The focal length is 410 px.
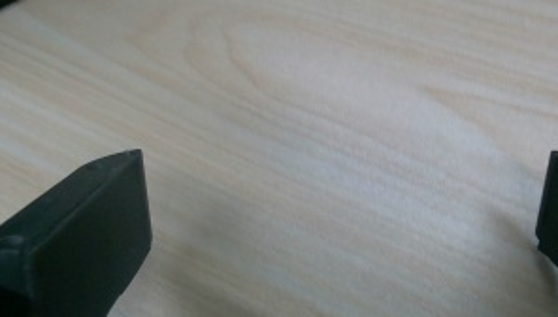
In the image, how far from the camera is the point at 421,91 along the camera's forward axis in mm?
119

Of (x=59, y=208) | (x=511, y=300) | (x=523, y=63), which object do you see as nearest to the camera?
(x=59, y=208)

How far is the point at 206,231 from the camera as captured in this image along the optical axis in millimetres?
108

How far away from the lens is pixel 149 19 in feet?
0.48

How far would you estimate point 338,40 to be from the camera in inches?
5.15

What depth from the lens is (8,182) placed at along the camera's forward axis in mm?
122

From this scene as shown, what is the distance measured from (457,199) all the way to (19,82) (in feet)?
0.46

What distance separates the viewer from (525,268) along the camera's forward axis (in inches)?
3.70

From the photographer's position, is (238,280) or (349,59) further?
(349,59)

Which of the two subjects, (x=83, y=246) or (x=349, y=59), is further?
(x=349, y=59)

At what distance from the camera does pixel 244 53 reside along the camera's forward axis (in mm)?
133

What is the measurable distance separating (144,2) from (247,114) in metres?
0.07

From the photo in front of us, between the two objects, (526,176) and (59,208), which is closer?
(59,208)

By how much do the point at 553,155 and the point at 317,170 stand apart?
0.183ft

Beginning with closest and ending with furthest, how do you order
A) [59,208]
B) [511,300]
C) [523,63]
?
1. [59,208]
2. [511,300]
3. [523,63]

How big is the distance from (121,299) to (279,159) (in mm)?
52

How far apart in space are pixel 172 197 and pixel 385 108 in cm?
6.5

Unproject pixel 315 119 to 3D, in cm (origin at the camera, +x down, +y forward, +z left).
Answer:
(-1.1, 11.9, -1.1)

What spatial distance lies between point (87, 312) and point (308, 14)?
0.11 m

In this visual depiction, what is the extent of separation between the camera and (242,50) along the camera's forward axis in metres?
0.13

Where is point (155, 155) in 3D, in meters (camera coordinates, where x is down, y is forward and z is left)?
(-0.001, 0.120, 0.035)

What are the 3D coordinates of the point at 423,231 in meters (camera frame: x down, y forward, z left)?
(0.018, 0.101, -0.036)

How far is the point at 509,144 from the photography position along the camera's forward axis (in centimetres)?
10.8
